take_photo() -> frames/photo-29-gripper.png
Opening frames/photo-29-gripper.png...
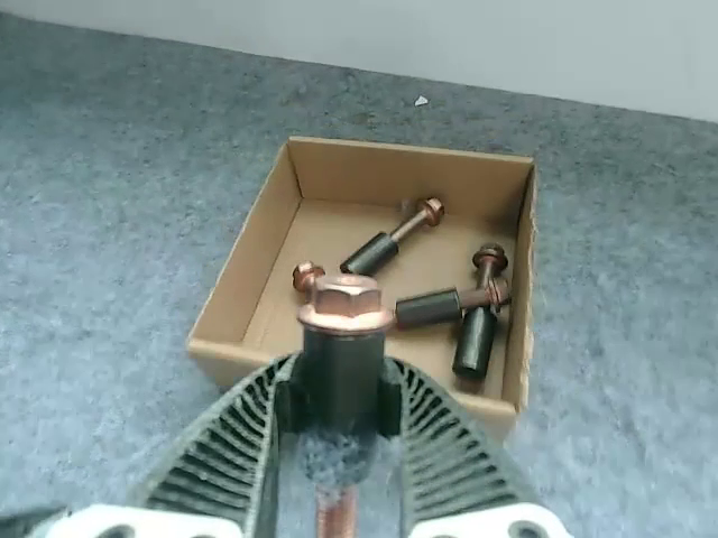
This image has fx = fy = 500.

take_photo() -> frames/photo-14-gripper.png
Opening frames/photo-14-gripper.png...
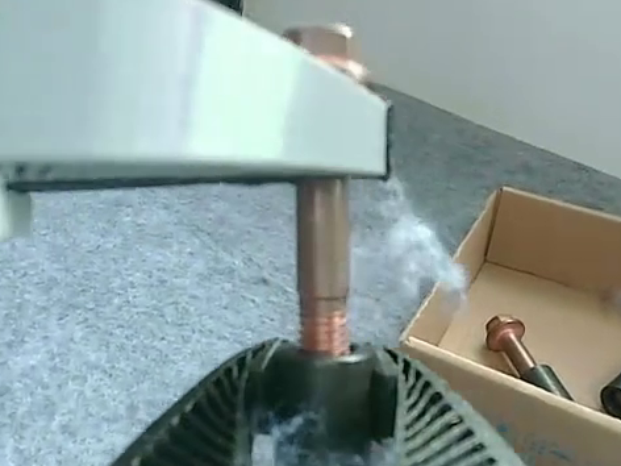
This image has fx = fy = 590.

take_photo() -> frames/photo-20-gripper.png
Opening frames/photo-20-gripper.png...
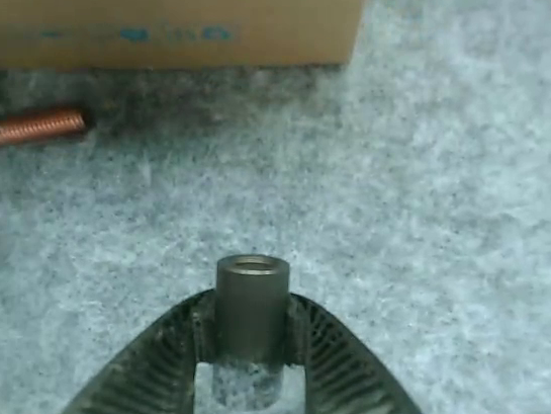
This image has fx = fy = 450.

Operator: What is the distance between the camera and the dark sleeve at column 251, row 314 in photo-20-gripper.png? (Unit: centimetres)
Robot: 10.9 cm
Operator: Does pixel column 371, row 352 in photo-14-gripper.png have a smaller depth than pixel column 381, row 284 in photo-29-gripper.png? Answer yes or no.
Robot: yes
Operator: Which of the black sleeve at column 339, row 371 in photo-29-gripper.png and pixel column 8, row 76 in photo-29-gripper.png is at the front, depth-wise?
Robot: the black sleeve at column 339, row 371 in photo-29-gripper.png
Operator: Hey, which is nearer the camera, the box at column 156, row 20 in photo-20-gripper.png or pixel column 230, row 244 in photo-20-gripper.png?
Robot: the box at column 156, row 20 in photo-20-gripper.png
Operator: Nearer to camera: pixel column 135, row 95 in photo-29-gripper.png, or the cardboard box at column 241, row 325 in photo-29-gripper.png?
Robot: the cardboard box at column 241, row 325 in photo-29-gripper.png
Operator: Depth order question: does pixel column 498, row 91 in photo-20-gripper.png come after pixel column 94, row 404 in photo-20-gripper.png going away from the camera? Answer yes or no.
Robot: yes
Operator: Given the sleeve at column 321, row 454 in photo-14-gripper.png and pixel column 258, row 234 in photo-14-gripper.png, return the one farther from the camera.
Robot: pixel column 258, row 234 in photo-14-gripper.png
